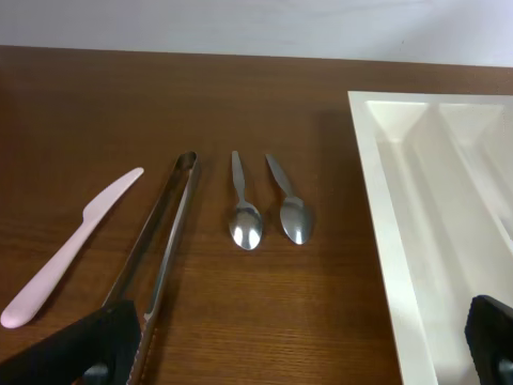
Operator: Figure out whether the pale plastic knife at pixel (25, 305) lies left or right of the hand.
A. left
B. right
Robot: A
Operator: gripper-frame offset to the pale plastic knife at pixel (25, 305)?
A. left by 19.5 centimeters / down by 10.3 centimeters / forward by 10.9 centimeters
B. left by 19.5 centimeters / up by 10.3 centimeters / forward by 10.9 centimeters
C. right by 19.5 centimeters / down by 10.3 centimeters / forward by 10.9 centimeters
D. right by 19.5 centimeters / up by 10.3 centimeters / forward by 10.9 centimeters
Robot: A
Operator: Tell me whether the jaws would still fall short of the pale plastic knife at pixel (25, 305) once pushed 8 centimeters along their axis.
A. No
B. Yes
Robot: B
